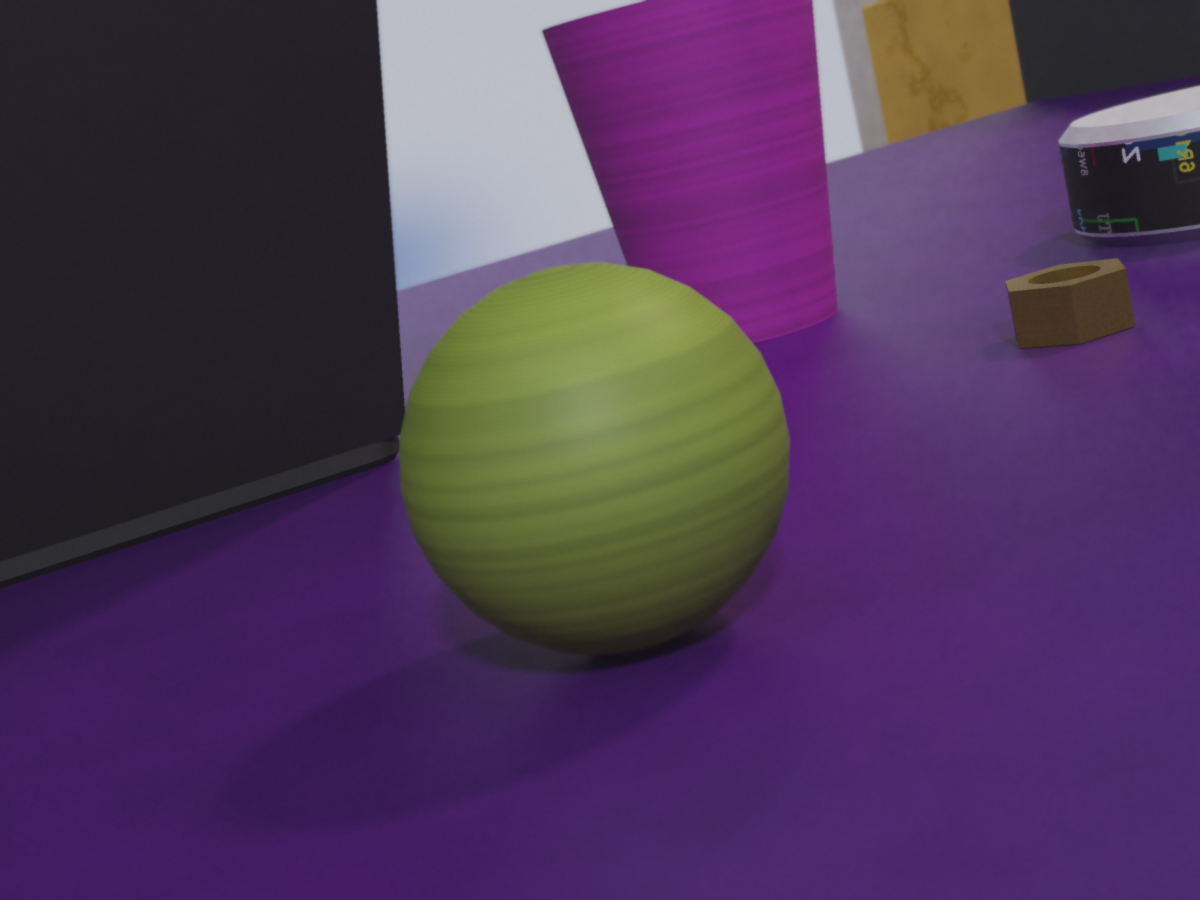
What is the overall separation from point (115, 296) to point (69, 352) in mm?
16

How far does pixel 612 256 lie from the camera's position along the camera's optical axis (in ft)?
2.51

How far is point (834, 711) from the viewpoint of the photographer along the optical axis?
0.20 m

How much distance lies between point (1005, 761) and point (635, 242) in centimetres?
30.3

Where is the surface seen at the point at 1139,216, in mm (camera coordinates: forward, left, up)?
(457, -150, 65)

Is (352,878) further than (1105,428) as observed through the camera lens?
No

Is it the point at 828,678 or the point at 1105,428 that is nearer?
the point at 828,678

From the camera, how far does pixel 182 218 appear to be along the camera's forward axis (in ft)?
1.14

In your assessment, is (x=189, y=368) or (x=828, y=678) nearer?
(x=828, y=678)

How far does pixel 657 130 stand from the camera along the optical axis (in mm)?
443

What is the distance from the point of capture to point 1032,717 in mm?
188

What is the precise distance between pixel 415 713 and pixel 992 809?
0.313 ft

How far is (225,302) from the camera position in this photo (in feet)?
1.20

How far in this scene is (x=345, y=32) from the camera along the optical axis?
0.34 meters

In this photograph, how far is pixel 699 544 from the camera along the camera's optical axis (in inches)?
8.56

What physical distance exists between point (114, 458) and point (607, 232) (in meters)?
0.54

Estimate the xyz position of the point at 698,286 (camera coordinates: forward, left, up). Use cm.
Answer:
(45.8, -2.7, 4.6)
